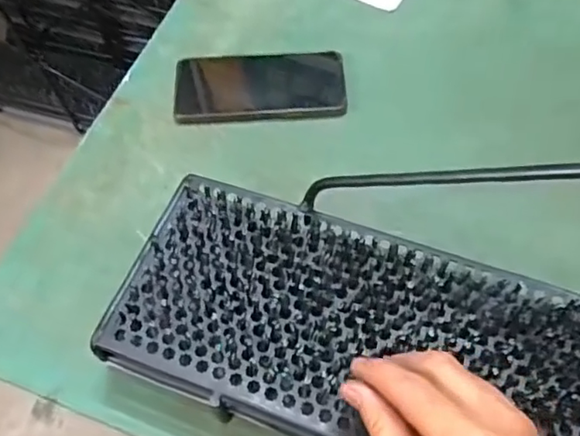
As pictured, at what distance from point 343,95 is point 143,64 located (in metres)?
0.205

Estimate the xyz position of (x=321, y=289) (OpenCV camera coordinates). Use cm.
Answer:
(2.1, 4.8, 39.0)

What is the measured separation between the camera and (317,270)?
39.6 cm

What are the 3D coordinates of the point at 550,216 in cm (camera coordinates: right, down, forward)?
(22.4, -0.2, 49.5)

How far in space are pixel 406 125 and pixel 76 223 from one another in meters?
0.304

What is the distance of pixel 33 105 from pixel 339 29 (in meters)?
0.926

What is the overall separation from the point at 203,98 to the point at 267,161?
0.332 ft

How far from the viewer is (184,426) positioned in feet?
1.334

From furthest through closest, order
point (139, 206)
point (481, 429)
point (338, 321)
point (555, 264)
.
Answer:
1. point (139, 206)
2. point (555, 264)
3. point (338, 321)
4. point (481, 429)

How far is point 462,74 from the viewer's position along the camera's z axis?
0.557 m

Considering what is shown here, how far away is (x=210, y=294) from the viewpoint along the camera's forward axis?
388 millimetres

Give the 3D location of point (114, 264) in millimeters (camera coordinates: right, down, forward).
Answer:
(-143, 38, 475)

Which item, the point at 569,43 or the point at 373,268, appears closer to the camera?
the point at 373,268

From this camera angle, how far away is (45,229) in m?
0.485

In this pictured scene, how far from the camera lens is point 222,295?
0.388 metres

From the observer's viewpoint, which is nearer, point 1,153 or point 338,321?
point 338,321

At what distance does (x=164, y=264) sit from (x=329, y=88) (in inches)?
10.08

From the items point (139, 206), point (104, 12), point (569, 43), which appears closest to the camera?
point (139, 206)

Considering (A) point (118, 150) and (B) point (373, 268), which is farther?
(A) point (118, 150)

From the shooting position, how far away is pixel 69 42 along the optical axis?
127.5 cm

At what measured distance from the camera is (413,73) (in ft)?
1.845

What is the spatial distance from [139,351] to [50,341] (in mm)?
110

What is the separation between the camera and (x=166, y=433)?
1.328 ft
